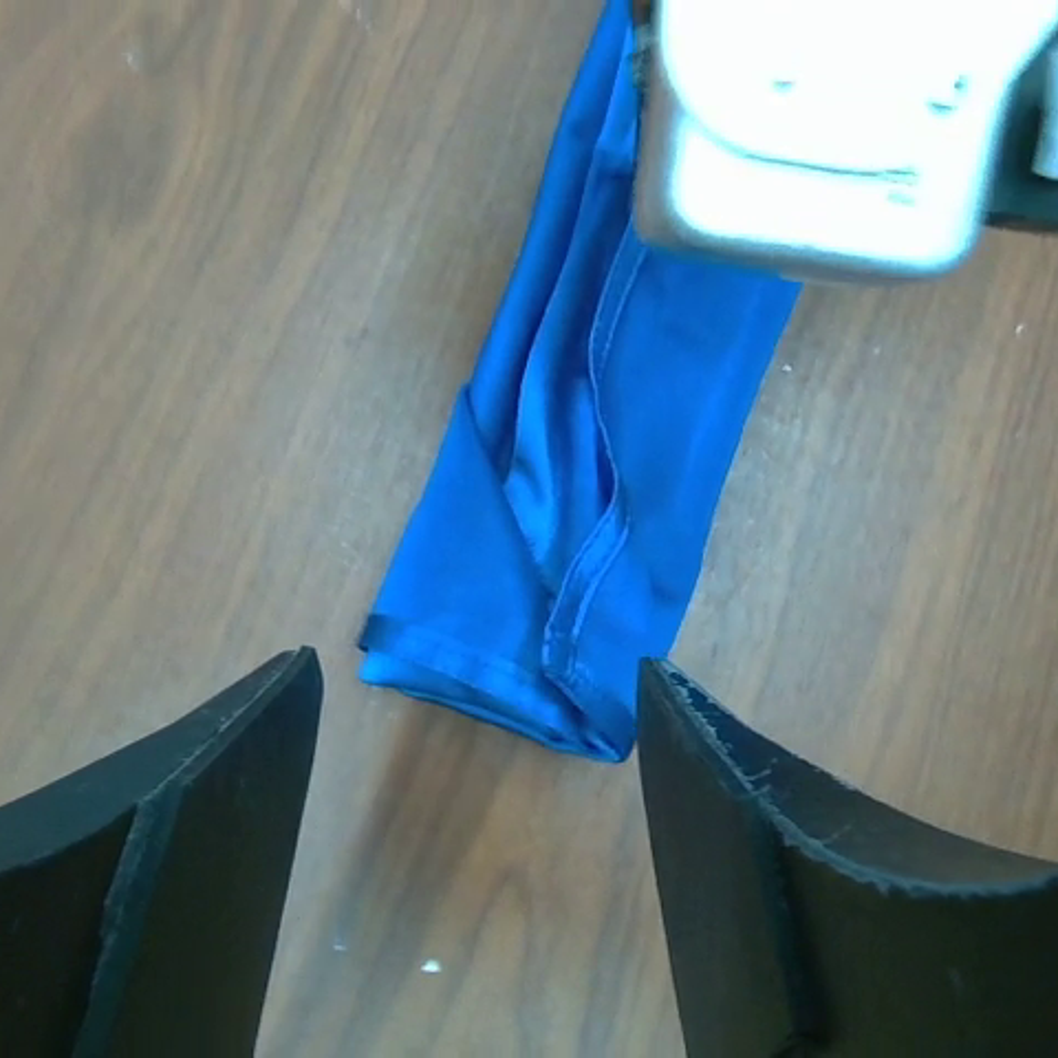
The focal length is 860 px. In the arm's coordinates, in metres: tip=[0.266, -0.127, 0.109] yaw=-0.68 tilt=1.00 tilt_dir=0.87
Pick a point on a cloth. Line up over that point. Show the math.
Cloth: at (545, 567)
Going straight down, the gripper lands at: (479, 677)
Gap right in the image ≈ 0.017 m
Gap up in the image ≈ 0.028 m
Image right, in the arm's axes = (cos(yaw), sin(yaw)) = (cos(-0.68), sin(-0.68)) = (0.778, -0.629)
Image up, in the arm's axes = (-sin(yaw), cos(yaw)) = (0.629, 0.778)
Move = gap right · image right + gap up · image up = 0.017 · (0.778, -0.629) + 0.028 · (0.629, 0.778) = (0.031, 0.011) m
Target = tip + move = (0.266, -0.127) + (0.031, 0.011) = (0.297, -0.116) m
Length of the move = √(0.031² + 0.011²) = 0.033 m
Lined up to begin with (within 0.02 m)? 0.033 ≥ 0.02, so no
